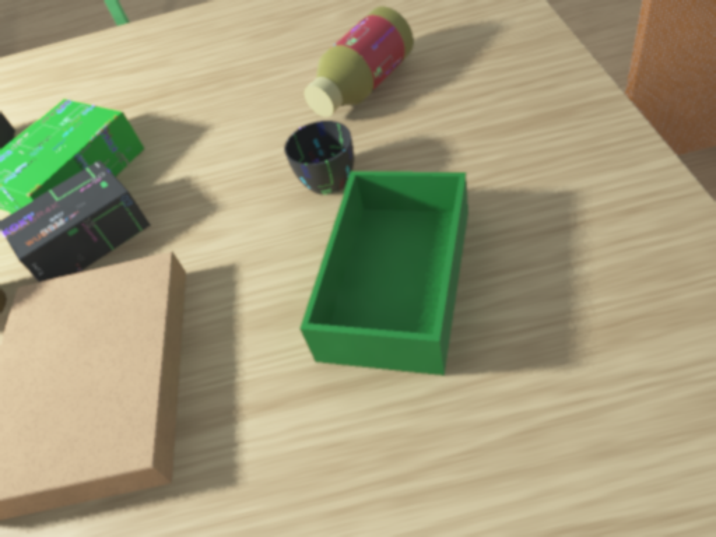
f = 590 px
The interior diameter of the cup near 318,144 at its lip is 0.049 m.
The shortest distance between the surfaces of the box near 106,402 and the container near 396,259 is 0.088 m.
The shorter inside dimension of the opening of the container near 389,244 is 0.072 m.
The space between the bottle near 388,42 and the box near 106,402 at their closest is 0.178 m.
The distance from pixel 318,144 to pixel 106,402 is 0.244 m.
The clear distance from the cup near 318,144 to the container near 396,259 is 0.019 m.
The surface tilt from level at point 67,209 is 0 deg.
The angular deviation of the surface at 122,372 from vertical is 90 deg.
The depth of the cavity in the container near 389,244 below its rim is 0.034 m.
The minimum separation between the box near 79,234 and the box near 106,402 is 0.012 m.
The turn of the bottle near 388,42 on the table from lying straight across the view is 55 deg.
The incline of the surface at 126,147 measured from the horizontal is 90 deg.
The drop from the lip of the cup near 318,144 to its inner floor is 0.030 m.
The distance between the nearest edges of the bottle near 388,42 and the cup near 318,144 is 0.037 m.
